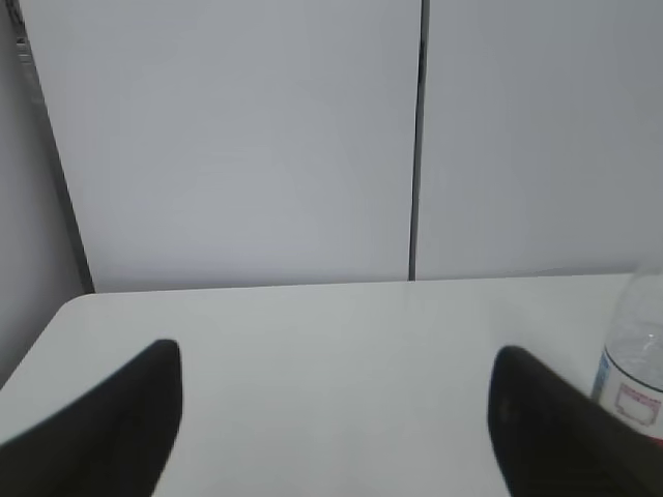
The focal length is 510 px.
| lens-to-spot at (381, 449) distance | 39.8 cm |
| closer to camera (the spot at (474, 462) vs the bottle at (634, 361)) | the bottle at (634, 361) |
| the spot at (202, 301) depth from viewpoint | 59.1 cm |
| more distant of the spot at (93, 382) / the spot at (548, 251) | the spot at (548, 251) |
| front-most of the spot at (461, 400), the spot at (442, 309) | the spot at (461, 400) |
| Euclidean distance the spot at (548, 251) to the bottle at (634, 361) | 33.6 cm |
